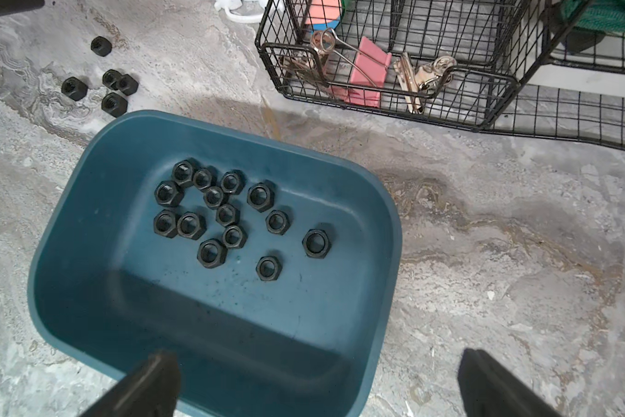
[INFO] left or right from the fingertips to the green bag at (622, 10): right
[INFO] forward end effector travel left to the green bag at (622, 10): 5.2in
